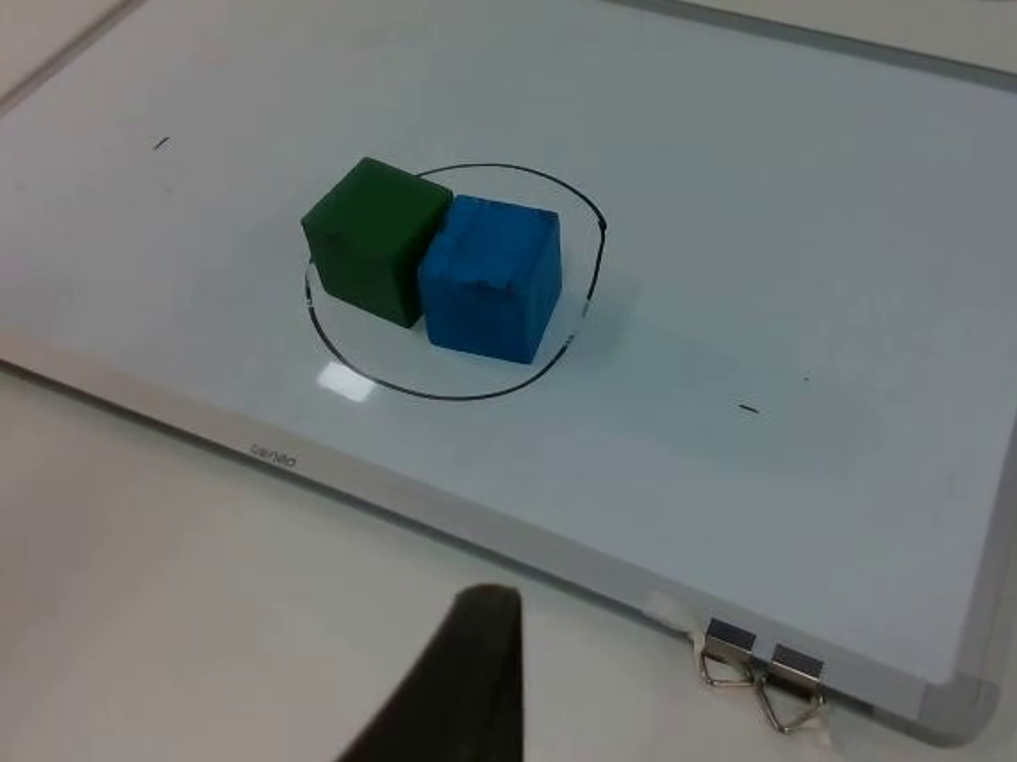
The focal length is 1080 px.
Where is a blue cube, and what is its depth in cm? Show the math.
Pixel: (495, 279)
Opposite edges: (474, 354), (505, 201)
Size in the image = sqrt((505 - 474)^2 + (354 - 201)^2) = 156 px
True size ≈ 6.9 cm
Depth = focal length * true size / size in the image = 1080 * 6.9 / 156 = 47.8 cm
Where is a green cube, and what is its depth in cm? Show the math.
Pixel: (372, 238)
Opposite edges: (347, 301), (398, 170)
Size in the image = sqrt((398 - 347)^2 + (301 - 170)^2) = 141 px
True size ≈ 6.5 cm
Depth = focal length * true size / size in the image = 1080 * 6.5 / 141 = 49.8 cm
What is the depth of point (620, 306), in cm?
50.7
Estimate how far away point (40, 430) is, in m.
0.474
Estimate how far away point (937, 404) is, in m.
0.467
